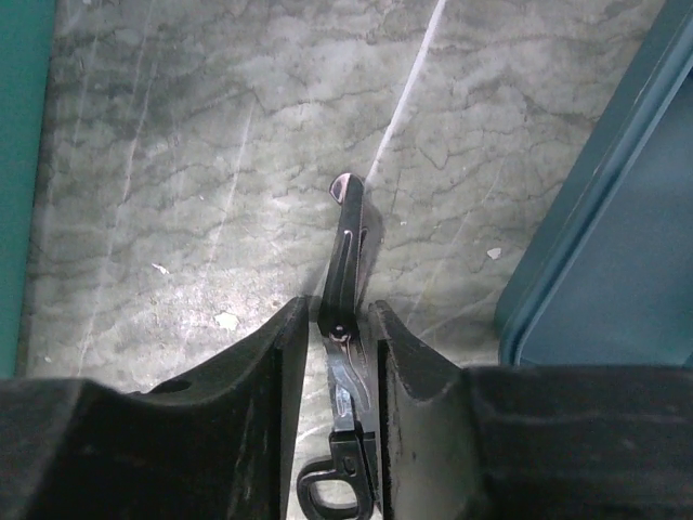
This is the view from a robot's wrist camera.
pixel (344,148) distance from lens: 0.136 metres
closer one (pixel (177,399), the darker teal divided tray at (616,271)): pixel (177,399)
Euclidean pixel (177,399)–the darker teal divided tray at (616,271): 0.141 metres
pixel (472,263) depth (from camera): 0.145 metres
